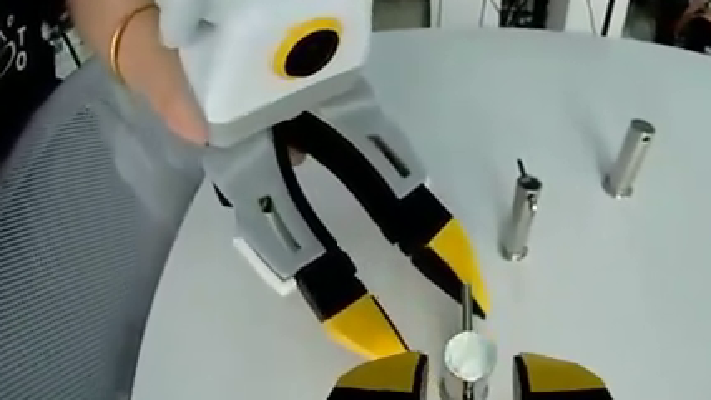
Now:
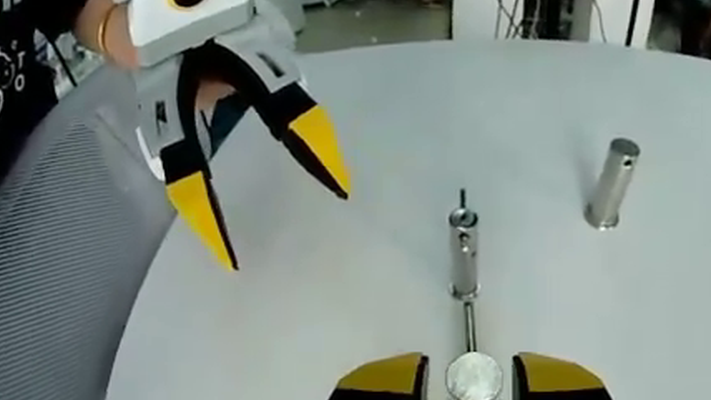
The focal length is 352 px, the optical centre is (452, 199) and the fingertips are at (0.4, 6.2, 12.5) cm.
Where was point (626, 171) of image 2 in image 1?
[643, 147]
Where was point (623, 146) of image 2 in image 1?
[641, 125]
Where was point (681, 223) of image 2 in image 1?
[684, 194]
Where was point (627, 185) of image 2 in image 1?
[642, 159]
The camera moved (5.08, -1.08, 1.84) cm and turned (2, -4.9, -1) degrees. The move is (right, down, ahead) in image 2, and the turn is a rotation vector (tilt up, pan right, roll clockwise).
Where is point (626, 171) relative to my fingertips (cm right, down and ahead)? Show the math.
Same point in image 1: (643, 147)
Lens distortion: too large to triangulate
Estimated depth: about 19.8 cm
Right of the camera: about 10.7 cm
Down from the camera: about -1.7 cm
From the fingertips = (right, down, depth) - fingertips = (10.7, -1.7, 19.8) - (0.4, 6.2, 12.5) = (10.3, -7.9, 7.3) cm
Is that point where the fingertips would close? no
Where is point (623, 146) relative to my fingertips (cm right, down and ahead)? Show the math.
Same point in image 1: (641, 125)
Lens distortion: too large to triangulate
Estimated depth: about 19.6 cm
Right of the camera: about 10.5 cm
Down from the camera: about -3.2 cm
From the fingertips = (right, down, depth) - fingertips = (10.5, -3.2, 19.6) - (0.4, 6.2, 12.5) = (10.1, -9.4, 7.1) cm
Is that point where the fingertips would close? no
